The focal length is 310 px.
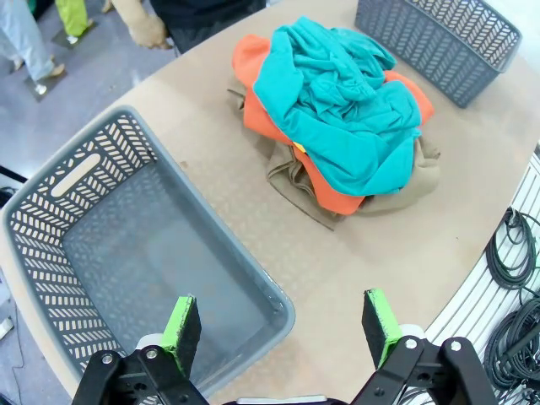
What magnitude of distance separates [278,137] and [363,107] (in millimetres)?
115

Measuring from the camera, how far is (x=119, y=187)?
0.411 m

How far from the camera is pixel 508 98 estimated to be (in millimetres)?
487

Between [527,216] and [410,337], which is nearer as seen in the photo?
[410,337]

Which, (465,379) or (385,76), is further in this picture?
(385,76)

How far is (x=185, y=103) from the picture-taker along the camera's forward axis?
46.2 centimetres

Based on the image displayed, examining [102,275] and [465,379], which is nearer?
[465,379]

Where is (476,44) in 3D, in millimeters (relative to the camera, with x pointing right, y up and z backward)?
(459, 350, -501)

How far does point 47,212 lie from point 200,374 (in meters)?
0.291

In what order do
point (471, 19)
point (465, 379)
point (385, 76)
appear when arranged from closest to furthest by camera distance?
point (465, 379) → point (385, 76) → point (471, 19)

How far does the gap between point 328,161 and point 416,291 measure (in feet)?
0.723

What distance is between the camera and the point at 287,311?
25.7 centimetres

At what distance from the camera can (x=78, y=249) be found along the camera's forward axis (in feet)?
1.261

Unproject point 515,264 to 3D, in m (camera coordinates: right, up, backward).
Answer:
(0.558, -0.140, -0.521)

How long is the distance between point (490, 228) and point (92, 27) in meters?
2.474

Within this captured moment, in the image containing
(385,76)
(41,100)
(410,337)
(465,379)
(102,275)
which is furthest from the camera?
(41,100)

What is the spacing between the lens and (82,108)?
1477mm

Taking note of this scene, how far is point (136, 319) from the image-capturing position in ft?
1.184

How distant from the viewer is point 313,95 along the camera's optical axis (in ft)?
1.080

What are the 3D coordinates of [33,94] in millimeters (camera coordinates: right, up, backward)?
(-1586, 731, -1536)

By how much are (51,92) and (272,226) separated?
194.6 cm

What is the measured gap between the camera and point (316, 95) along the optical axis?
1.063 ft

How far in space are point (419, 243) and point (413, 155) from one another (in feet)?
0.421
